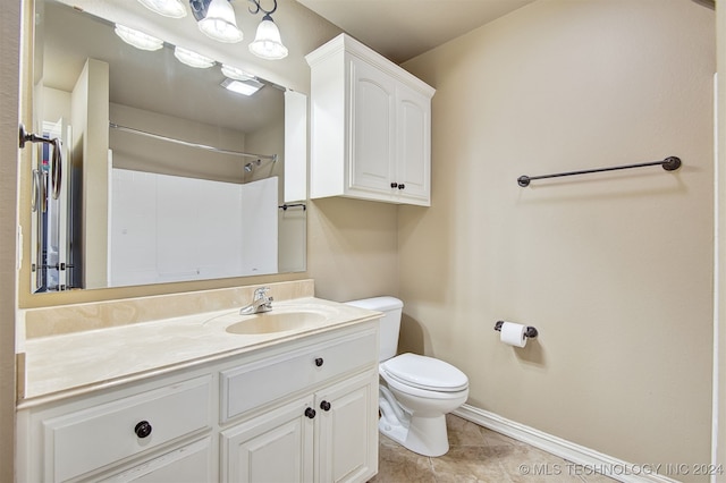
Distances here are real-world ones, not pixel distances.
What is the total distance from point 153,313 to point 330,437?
34.0 inches

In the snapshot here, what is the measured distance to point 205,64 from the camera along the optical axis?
1485 millimetres

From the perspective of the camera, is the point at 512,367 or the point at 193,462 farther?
the point at 512,367

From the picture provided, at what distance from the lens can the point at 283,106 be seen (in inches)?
69.4

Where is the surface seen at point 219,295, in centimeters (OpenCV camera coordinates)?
(-66, 25, 147)

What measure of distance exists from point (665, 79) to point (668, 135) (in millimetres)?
256

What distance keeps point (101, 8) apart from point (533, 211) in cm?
219

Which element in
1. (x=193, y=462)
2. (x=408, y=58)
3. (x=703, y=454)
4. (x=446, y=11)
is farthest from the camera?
(x=408, y=58)

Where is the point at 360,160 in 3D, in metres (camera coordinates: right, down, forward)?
(-0.02, -0.45, 1.77)

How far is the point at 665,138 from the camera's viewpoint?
4.79ft

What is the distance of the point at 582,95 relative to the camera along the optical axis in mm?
1676

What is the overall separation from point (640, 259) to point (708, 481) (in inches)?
37.9

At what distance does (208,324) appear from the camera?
125 centimetres

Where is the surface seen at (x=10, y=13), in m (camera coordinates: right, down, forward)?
(-0.57, -0.37, 0.52)

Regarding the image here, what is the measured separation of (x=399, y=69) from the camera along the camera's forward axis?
196 cm

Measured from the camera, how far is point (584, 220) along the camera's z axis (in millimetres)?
1669

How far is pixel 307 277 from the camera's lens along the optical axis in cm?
188

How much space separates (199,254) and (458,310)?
63.5 inches

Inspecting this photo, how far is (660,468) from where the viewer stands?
1.46 metres

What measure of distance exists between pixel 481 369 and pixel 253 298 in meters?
1.48

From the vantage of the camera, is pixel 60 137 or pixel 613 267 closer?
pixel 60 137

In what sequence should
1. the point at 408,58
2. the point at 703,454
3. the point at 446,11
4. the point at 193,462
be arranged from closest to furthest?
the point at 193,462, the point at 703,454, the point at 446,11, the point at 408,58
